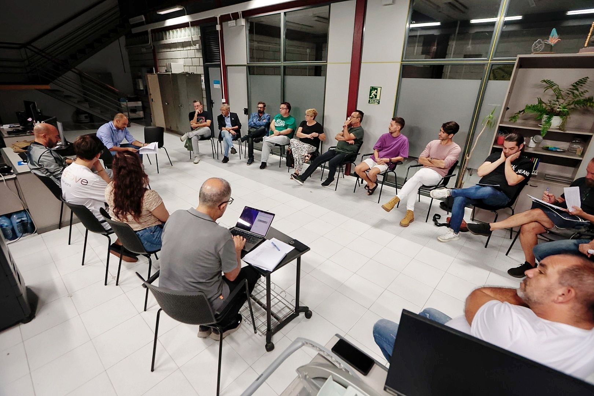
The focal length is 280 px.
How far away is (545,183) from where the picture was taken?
3305mm

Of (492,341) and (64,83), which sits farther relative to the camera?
(64,83)

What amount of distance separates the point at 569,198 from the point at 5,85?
11543mm

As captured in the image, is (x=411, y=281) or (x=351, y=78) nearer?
(x=411, y=281)

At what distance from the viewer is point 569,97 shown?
3129mm

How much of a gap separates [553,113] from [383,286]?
2.76m

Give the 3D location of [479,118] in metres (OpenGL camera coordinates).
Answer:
(2.47, 1.07, -3.80)

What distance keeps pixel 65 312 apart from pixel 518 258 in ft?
14.2

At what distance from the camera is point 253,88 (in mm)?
6609

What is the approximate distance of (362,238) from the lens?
338cm

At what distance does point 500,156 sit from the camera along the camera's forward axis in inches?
128

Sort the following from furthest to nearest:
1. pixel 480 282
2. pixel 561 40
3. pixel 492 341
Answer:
pixel 561 40
pixel 480 282
pixel 492 341

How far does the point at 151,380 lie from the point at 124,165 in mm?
1496

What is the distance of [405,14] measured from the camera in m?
4.00

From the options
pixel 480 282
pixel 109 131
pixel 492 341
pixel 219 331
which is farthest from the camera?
pixel 109 131

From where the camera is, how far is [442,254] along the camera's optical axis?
10.3 ft

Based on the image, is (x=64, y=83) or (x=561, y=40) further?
(x=64, y=83)

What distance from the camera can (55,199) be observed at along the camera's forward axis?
334 cm

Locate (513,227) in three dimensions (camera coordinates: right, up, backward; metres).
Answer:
(2.39, -0.33, -3.11)

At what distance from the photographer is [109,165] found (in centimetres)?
441

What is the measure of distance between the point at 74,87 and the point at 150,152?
690cm

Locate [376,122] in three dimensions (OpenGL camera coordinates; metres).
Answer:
(1.35, 1.28, -4.77)

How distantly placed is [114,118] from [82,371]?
12.4 ft
